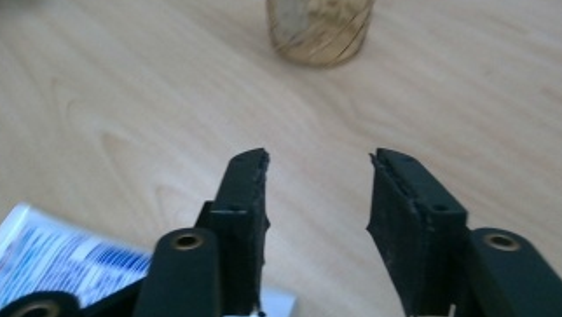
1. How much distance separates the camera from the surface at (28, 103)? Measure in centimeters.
roughly 25 cm
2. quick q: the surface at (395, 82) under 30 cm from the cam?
yes
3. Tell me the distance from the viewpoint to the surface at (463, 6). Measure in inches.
roughly 12 in
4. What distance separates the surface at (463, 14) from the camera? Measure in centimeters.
roughly 30 cm
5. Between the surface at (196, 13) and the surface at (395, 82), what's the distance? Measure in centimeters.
roughly 17 cm
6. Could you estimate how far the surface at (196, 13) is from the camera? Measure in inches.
roughly 12 in
